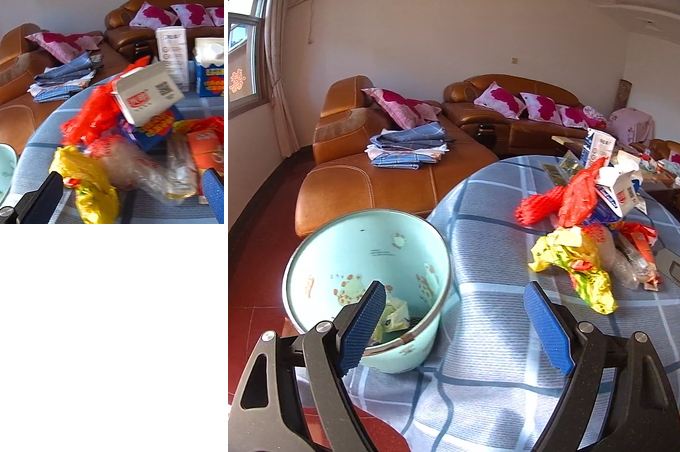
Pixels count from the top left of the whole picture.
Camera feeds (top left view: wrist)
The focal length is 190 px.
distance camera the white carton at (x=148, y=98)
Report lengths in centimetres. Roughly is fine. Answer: approx. 22 cm
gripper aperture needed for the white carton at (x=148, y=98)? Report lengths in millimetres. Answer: approx. 73 mm
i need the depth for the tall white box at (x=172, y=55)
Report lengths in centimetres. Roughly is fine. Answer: approx. 35 cm
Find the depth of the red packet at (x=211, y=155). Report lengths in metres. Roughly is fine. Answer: approx. 0.20 m
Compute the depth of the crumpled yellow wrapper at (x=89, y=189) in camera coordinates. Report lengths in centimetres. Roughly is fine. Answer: approx. 18 cm
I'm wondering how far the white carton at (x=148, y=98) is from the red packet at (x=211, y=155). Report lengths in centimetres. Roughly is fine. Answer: approx. 10 cm
